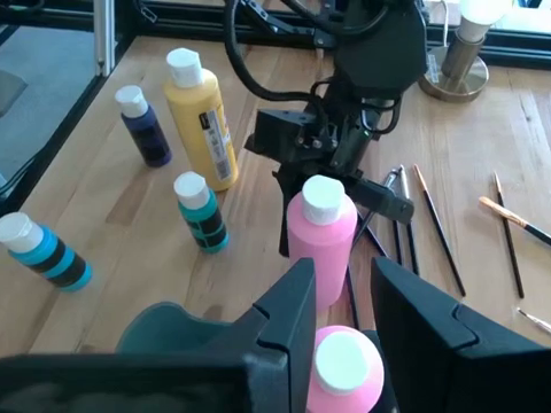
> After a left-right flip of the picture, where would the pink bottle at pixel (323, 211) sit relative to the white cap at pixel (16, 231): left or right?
left
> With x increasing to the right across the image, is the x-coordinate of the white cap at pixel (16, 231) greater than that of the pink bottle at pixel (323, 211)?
no
